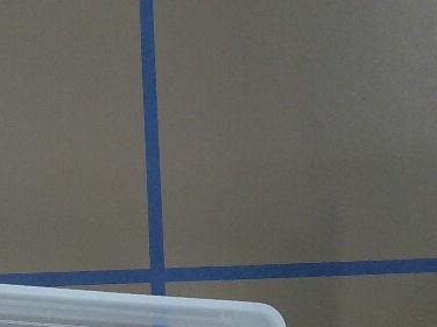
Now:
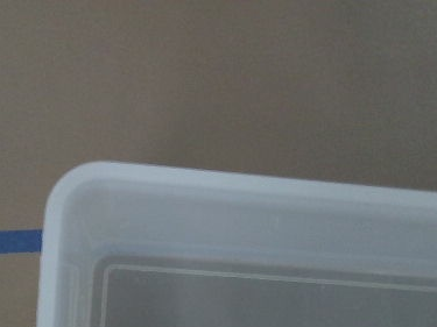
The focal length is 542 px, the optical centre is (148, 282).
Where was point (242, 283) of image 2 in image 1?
out of view
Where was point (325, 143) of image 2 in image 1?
out of view
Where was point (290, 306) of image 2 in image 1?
out of view
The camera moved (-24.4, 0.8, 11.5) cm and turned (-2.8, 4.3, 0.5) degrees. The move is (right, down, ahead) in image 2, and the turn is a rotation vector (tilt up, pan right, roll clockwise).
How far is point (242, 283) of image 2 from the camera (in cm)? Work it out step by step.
Same point in image 1: out of view, so can't triangulate
Depth by eye: about 24.1 cm
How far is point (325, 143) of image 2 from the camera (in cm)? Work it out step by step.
Same point in image 1: out of view, so can't triangulate
Depth by eye: about 25.0 cm
